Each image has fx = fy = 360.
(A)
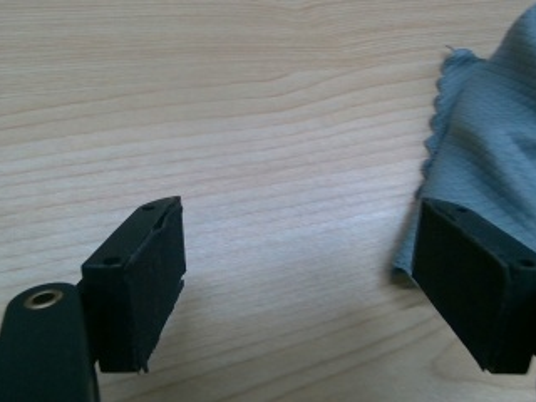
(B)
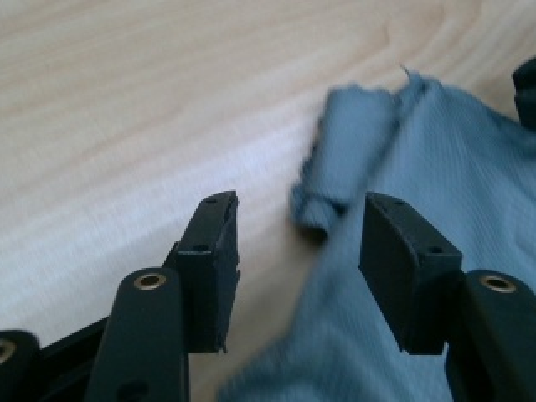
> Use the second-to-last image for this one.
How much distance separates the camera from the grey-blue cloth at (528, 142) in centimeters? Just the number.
12.8
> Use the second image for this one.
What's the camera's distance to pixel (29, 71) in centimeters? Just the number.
15.7
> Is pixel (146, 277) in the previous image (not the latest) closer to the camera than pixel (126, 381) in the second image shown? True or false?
false
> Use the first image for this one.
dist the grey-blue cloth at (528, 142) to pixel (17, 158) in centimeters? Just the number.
18.4
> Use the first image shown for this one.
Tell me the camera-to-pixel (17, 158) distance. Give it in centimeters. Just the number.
13.2
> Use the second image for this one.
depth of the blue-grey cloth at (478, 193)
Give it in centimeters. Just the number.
16.8
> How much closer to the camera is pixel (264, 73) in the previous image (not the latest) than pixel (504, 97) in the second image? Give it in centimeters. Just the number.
3.7
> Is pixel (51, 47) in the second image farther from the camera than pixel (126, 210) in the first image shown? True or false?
true
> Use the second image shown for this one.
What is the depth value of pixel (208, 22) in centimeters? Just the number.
18.9
